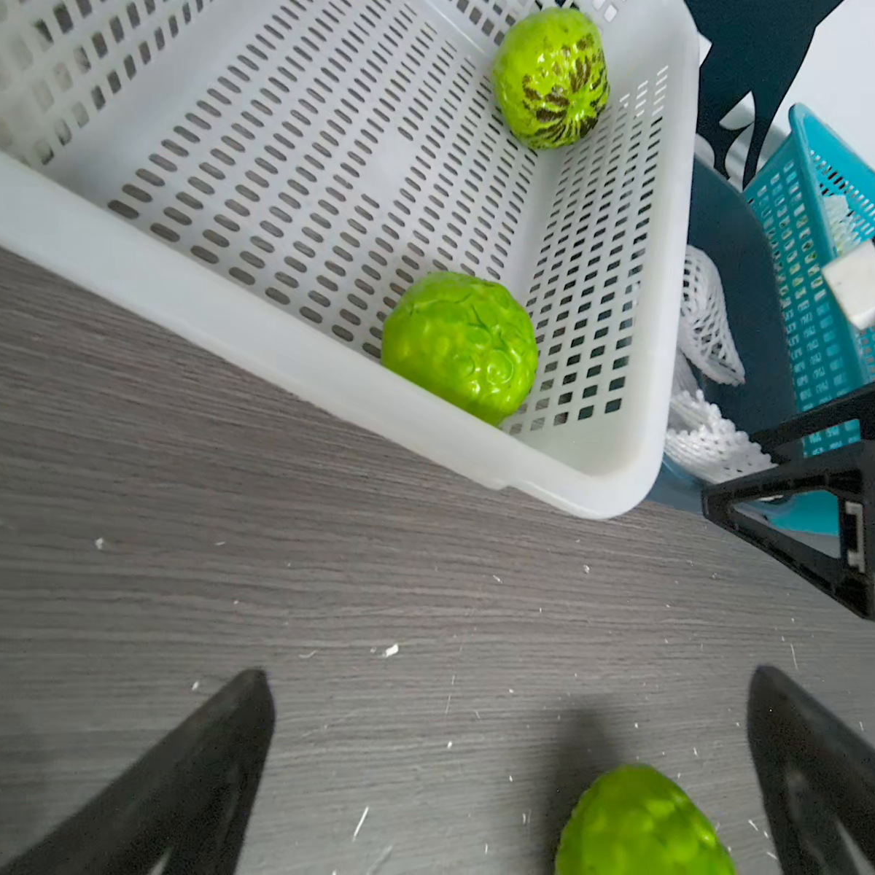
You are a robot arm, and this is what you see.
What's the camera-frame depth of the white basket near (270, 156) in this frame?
Approximately 243 mm.
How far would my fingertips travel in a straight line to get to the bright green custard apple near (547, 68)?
Approximately 315 mm.
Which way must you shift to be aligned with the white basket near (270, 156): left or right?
Left.
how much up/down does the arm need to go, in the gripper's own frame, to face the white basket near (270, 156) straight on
89 mm up.
